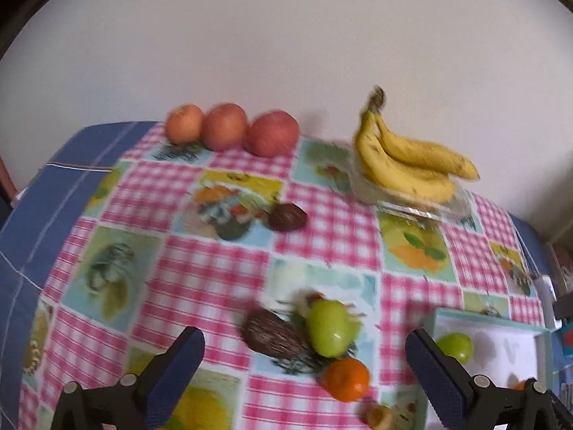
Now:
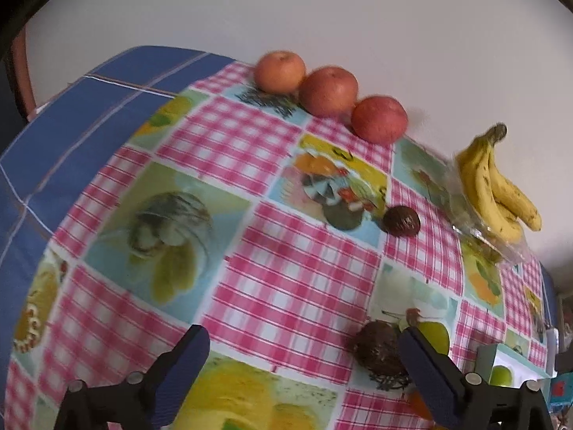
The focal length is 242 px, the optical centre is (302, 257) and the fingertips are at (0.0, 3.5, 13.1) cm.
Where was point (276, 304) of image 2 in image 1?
[182, 309]
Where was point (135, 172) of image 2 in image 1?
[88, 236]
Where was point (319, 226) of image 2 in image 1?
[212, 243]
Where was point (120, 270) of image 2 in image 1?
[84, 305]
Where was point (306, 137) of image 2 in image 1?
[206, 173]
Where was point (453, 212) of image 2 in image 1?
[357, 191]
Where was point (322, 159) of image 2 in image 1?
[217, 187]
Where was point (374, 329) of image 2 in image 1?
[259, 317]
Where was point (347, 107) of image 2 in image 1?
[239, 134]
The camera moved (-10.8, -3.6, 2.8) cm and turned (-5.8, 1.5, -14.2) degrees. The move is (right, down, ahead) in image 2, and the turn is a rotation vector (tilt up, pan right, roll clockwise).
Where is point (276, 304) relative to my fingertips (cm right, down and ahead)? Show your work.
Match in image 1: (182, 309)
Lens distortion: too large to triangulate
Estimated depth ≈ 17.7 cm
Right of the camera = (x - centre x) · depth / focal length = (276 - 302) · 17.7 / 242 = -1.9 cm
Down from the camera = (y - centre y) · depth / focal length = (304 - 257) · 17.7 / 242 = 3.4 cm
From the fingertips = (right, down, depth) - fingertips = (-1.9, 3.4, 17.7) - (0.0, 3.5, 13.1) = (-1.9, -0.1, 4.6) cm
Would closing now pinch that exact spot? no
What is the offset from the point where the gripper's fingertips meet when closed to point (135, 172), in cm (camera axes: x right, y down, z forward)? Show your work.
Match in image 1: (88, 236)
Lens distortion: too large to triangulate
Estimated depth ≈ 17.6 cm
Right of the camera ≈ -15.6 cm
Down from the camera ≈ -7.9 cm
From the fingertips = (right, down, depth) - fingertips = (-15.6, -7.9, 17.6) - (0.0, 3.5, 13.1) = (-15.6, -11.4, 4.5) cm
Would closing now pinch that exact spot? no
